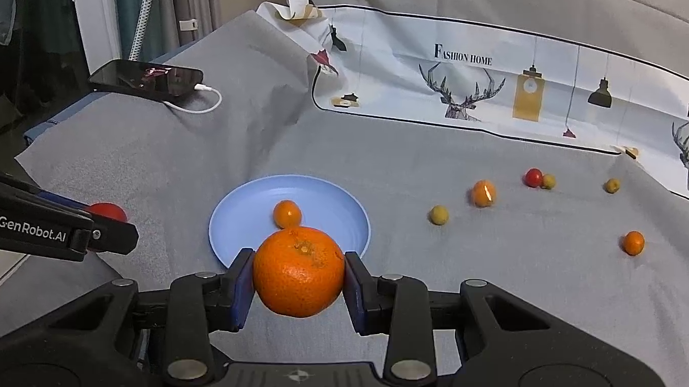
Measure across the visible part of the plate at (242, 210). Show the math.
Real size ≈ 20.6 cm
Edge pixels: (208, 225), (365, 210)
Size in pixels = sqrt((365 - 208)^2 + (225 - 210)^2) = 158 px
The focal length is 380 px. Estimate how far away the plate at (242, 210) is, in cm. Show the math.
Distance from the camera = focal length * real size / size in pixels = 380 * 20.6 / 158 = 49.5 cm
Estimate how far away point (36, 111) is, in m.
1.553
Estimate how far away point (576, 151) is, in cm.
60.8
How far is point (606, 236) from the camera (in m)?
0.451
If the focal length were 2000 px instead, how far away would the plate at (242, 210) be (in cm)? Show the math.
Distance from the camera = focal length * real size / size in pixels = 2000 * 20.6 / 158 = 260.8 cm
